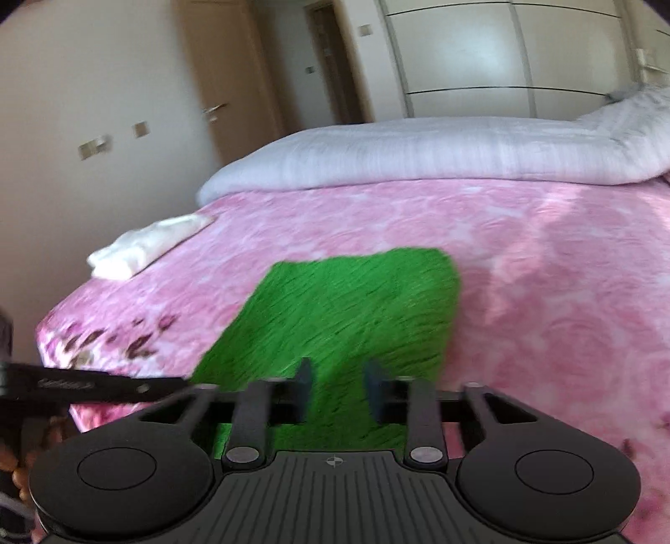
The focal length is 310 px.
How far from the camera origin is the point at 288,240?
615 millimetres

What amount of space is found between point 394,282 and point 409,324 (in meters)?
0.063

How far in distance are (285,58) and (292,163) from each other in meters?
2.761

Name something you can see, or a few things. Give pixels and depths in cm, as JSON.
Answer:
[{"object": "folded white cloth", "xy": [146, 242], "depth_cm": 67.6}, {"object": "rolled lilac duvet", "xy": [440, 154], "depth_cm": 70.0}, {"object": "room door", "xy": [221, 84], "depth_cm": 167.2}, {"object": "garment", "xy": [356, 309], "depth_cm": 29.1}]

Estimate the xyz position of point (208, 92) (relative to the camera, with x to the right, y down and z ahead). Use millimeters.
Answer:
(-772, -1272, 1606)

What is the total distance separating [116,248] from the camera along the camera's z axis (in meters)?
0.668

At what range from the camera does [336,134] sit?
0.988m

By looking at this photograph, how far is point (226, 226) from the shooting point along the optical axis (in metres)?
0.800

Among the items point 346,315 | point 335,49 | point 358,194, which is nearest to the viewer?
point 346,315

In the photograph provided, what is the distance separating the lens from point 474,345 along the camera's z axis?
0.276 metres

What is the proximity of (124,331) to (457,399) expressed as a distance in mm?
517

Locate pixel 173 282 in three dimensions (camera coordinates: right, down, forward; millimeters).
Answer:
(-305, -14, 561)

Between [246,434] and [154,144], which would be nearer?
[246,434]

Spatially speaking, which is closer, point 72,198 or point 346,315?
point 346,315

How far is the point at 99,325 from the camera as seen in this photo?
0.470 metres

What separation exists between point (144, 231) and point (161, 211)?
1257 mm

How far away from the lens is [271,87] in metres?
2.056

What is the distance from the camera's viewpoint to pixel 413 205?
2.040 feet
